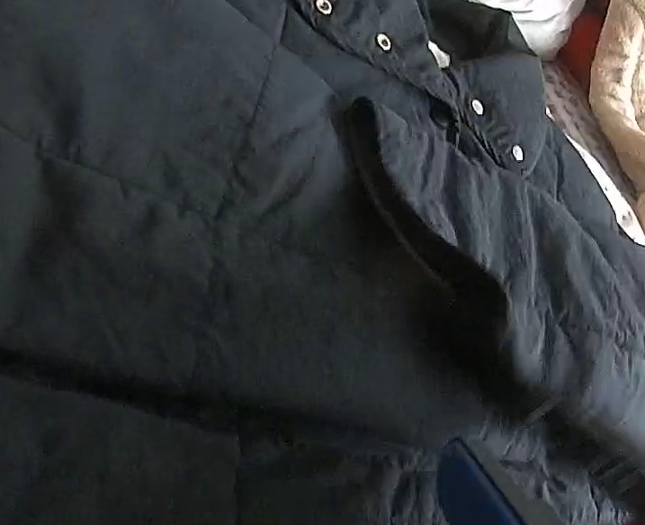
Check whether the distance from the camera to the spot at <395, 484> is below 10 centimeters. No
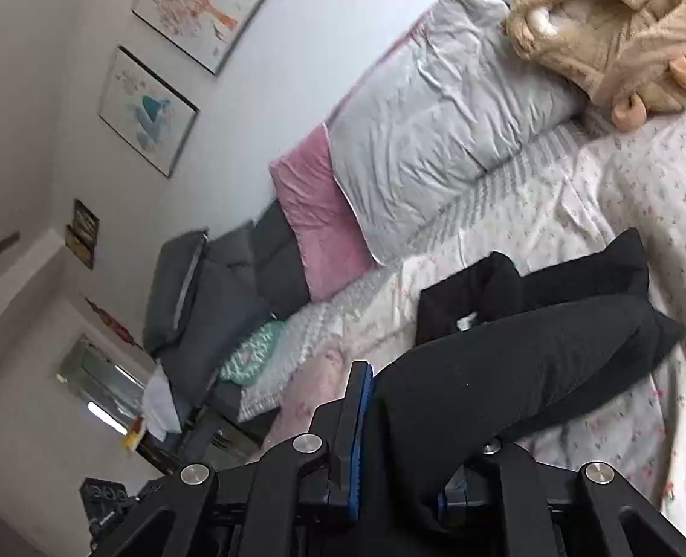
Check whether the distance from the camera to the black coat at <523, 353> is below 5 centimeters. No
